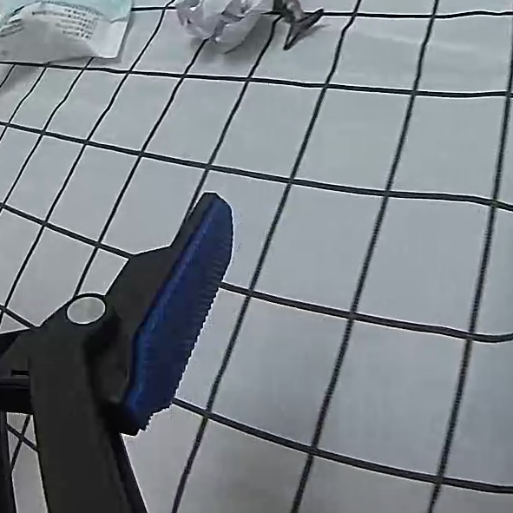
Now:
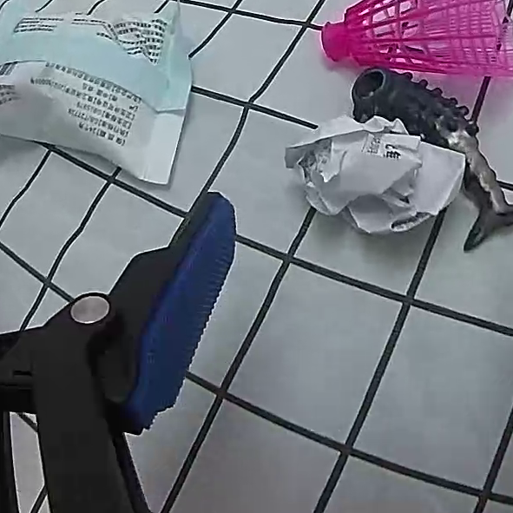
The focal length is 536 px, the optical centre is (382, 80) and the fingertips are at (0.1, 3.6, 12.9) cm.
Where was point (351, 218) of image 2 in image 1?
[214, 39]
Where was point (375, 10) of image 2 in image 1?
out of view
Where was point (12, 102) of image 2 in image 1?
[21, 31]
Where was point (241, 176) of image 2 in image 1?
[160, 42]
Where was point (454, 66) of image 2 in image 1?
out of view
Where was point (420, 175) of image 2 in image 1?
[249, 5]
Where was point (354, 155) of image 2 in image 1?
out of view
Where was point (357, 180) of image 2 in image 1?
[210, 9]
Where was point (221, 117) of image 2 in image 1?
[150, 18]
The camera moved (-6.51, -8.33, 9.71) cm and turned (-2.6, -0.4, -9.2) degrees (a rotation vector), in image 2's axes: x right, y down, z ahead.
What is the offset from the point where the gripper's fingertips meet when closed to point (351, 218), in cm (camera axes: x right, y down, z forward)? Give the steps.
In image 1: (214, 39)
Lens distortion: small
Corrected for the turn = (214, 39) rotated by (2.6, 0.4, 9.2) degrees = (228, -12)
Parallax in y = -12 - 218 = -230 px
Pixels from centre = -12 - 80 = -92 px
Depth = (focal length * move down - pixels from centre * move ahead) / parallax = (536 * (-8.33) - (-92) * 9.71) / (-230) = (-4464.88 - (-893.32)) / (-230) = -3571.56 / (-230) = 15.5 cm
Right of the camera = (x - centre x) * depth / focal length = (351 - 382) * 15.5 / 536 = -0.9 cm
Down from the camera = (y - centre y) * depth / focal length = (218 - 80) * 15.5 / 536 = 4.0 cm
Offset = (right, down, depth) - fingertips = (-0.9, 4.0, 15.5) - (0.1, 3.6, 12.9) = (-1.0, 0.4, 2.6) cm
Would closing now pinch that exact spot? no
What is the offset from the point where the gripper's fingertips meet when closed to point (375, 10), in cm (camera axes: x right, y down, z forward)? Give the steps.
In image 1: out of view, so can't triangulate
Estimated depth ~ 18.8 cm
Right of the camera = (x - centre x) * depth / focal length = (375 - 382) * 18.8 / 536 = -0.2 cm
Down from the camera = (y - centre y) * depth / focal length = (10 - 80) * 18.8 / 536 = -2.5 cm
Offset = (right, down, depth) - fingertips = (-0.2, -2.5, 18.8) - (0.1, 3.6, 12.9) = (-0.3, -6.1, 5.9) cm
Would closing now pinch that exact spot? no
